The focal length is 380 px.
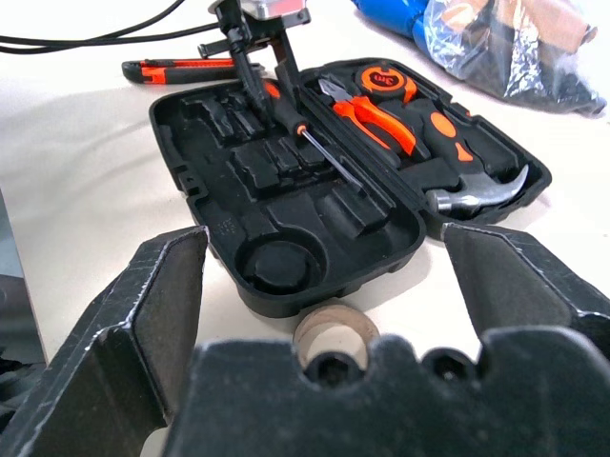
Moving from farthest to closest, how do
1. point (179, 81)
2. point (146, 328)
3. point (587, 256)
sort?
point (179, 81) → point (587, 256) → point (146, 328)

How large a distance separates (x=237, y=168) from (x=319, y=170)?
64 mm

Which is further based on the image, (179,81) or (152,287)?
(179,81)

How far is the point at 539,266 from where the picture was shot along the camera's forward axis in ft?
0.217

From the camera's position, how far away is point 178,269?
7.7 centimetres

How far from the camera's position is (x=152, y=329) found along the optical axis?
6.3 centimetres

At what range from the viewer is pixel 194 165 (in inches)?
11.49

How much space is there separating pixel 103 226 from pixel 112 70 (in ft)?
0.729

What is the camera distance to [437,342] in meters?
0.217

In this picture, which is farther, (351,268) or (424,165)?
(424,165)

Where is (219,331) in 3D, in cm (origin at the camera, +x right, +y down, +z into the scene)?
(-4.6, 5.9, 21.4)

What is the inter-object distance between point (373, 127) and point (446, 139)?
0.207 ft

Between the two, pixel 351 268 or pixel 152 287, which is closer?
pixel 152 287

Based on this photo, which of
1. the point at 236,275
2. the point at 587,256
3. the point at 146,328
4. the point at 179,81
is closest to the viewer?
the point at 146,328

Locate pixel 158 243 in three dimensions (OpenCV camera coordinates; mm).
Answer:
(-29, 3, 77)

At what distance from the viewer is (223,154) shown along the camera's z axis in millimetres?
307

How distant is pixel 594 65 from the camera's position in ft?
1.329

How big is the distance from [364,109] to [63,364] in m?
0.328

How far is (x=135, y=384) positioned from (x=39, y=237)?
0.777ft

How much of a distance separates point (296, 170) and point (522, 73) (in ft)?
0.982

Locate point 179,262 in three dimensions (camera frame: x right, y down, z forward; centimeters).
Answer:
(-2.5, 0.7, 7.8)

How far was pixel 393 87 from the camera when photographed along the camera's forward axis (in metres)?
0.366

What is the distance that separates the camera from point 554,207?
309 mm
